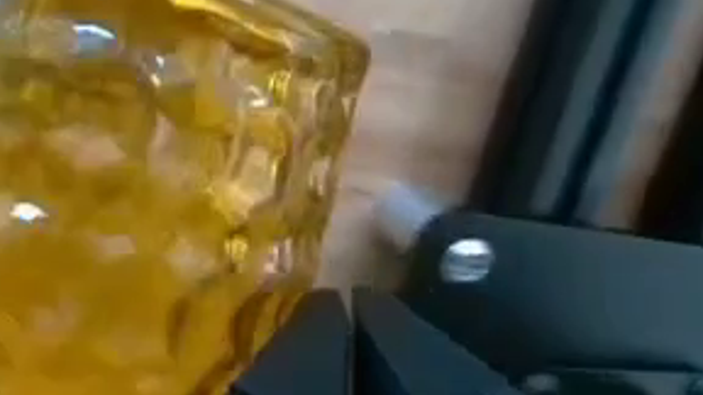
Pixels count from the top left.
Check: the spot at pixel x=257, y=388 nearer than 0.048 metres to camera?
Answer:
no
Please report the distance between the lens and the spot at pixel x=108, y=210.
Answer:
About 11.0 centimetres.
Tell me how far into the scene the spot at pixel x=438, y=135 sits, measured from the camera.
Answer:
17.6 centimetres from the camera.
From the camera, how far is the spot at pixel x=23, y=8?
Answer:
Around 10.6 centimetres.
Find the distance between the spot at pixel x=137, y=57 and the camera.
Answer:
Roughly 11.0 centimetres from the viewpoint.
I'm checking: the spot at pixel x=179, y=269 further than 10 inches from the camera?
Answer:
no
